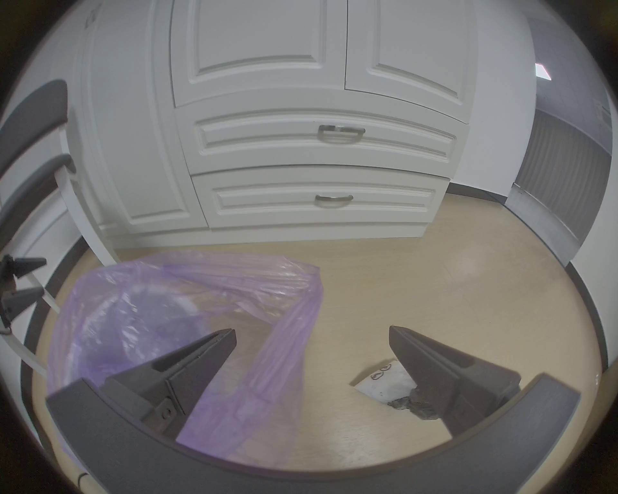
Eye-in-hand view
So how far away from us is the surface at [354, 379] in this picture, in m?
roughly 0.274 metres
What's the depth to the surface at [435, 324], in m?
roughly 0.349 metres
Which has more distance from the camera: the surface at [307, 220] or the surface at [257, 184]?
the surface at [307, 220]
